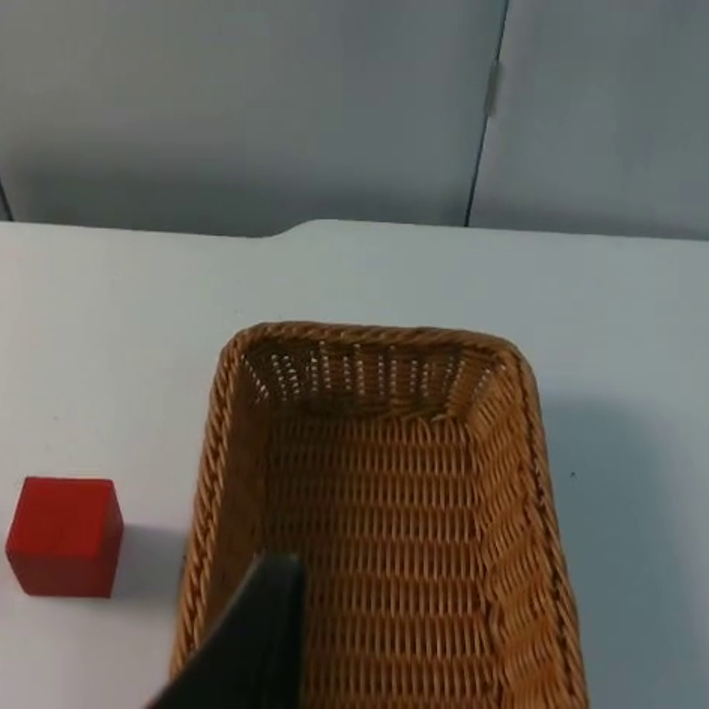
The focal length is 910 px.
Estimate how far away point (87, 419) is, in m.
0.62
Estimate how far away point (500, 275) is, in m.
0.73
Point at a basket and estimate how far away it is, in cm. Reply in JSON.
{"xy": [205, 499], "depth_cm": 50.8}
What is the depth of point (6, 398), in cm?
62.6
